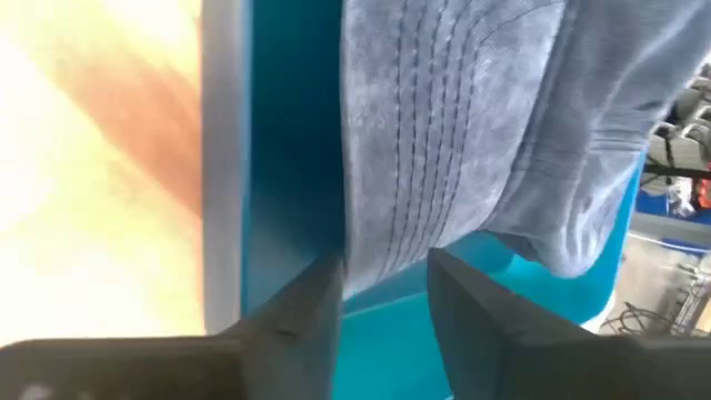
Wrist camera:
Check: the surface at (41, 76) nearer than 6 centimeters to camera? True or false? False.
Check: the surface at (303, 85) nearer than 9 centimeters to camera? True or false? False.
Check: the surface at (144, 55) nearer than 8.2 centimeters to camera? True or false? False.
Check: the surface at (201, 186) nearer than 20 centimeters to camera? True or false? True.
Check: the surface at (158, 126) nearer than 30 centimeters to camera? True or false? True.
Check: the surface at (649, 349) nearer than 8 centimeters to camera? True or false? True.
